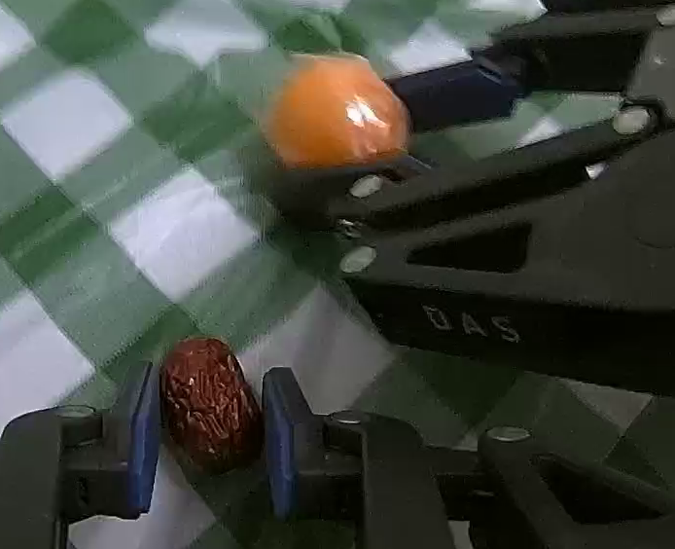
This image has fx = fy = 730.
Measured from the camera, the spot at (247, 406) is 14.4cm away.
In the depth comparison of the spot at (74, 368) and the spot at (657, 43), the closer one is the spot at (657, 43).
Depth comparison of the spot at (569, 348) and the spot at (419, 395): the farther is the spot at (419, 395).
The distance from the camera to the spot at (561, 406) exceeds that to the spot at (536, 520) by 10.2cm.
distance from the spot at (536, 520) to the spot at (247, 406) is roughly 7.9cm
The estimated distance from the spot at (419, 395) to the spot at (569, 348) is 7.9cm.
